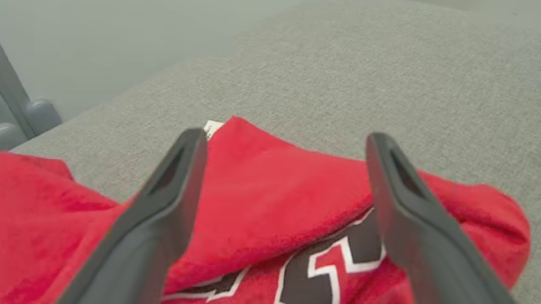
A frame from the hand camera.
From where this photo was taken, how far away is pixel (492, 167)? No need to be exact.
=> Approximately 26cm
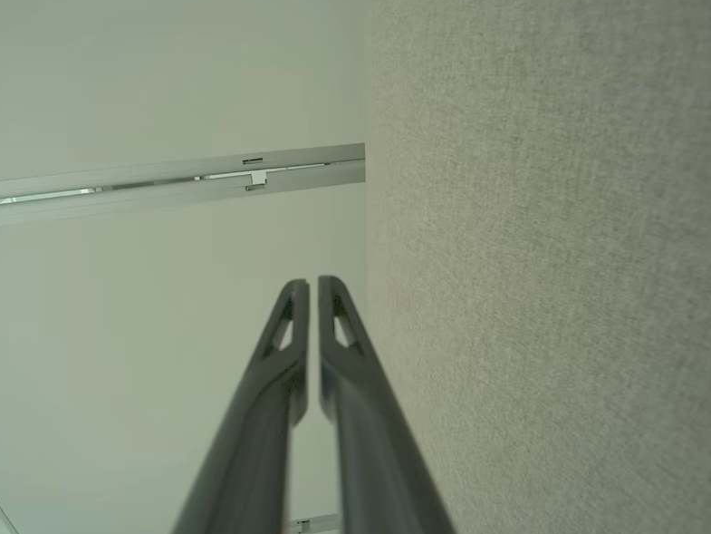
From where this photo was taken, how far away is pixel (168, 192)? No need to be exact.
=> Approximately 71cm
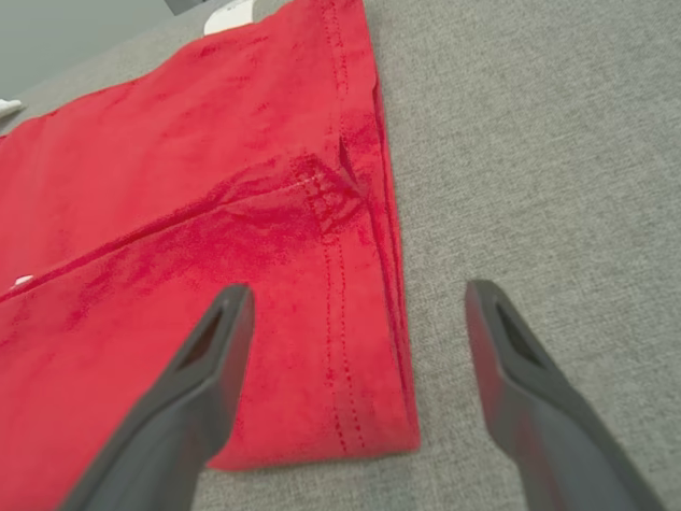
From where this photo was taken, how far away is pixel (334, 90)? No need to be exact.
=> Approximately 21cm
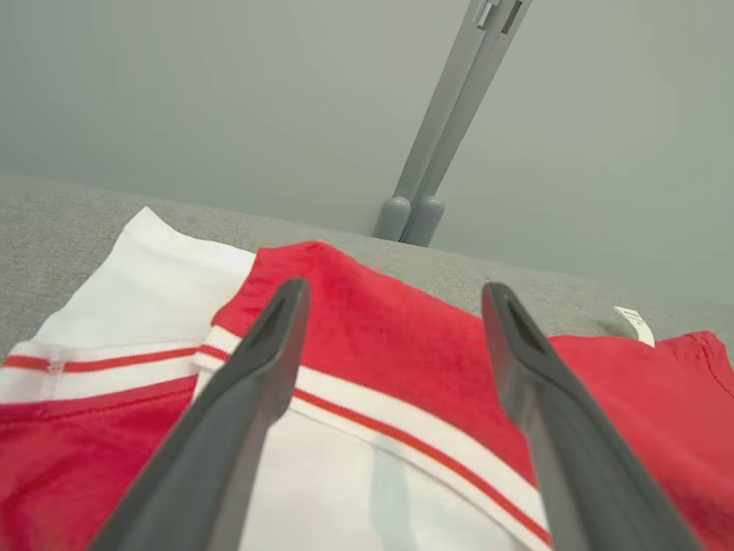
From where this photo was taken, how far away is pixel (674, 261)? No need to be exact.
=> Approximately 74cm
